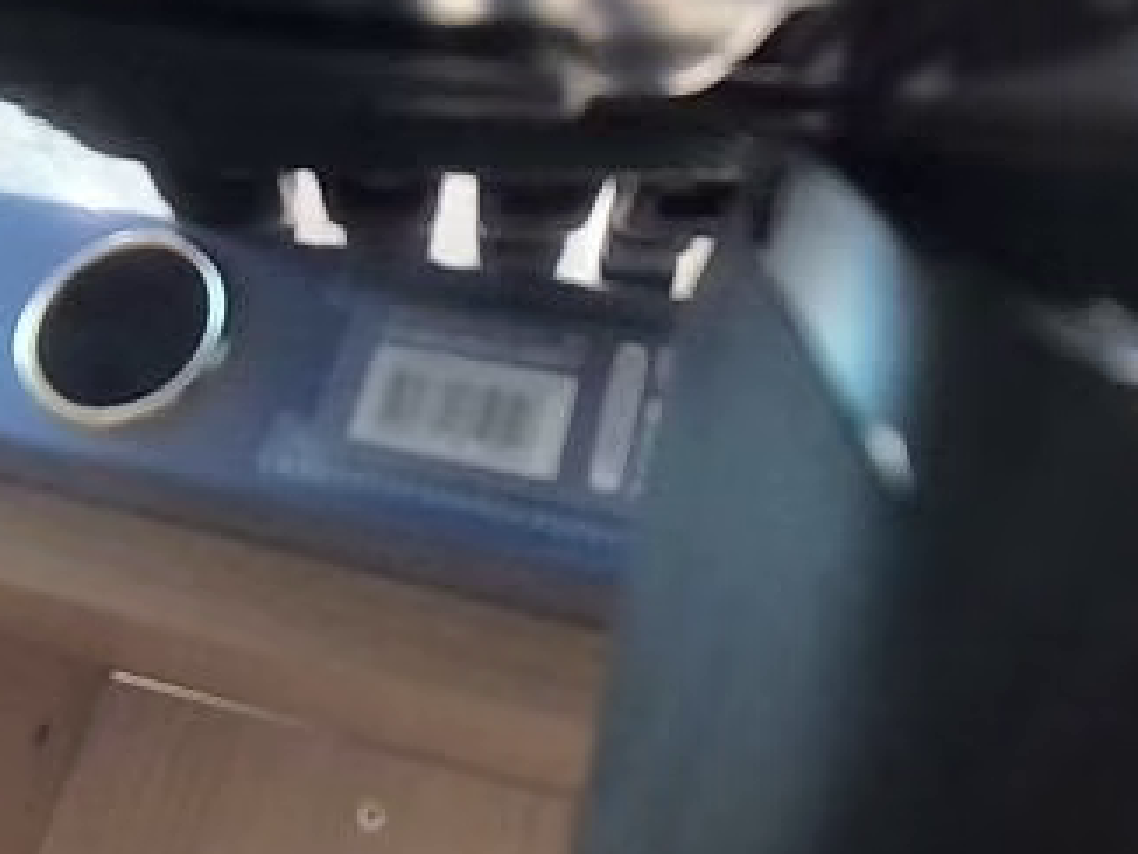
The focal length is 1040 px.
In the real world, how wide is the white paper label at (474, 404)? Reply in plain English.
The white paper label at (474, 404) is roughly 11mm across.

Give me the longest visible dimension of the white paper label at (474, 404). Reply in plain English.
In the real world, the longest dimension of the white paper label at (474, 404) is about 21mm.

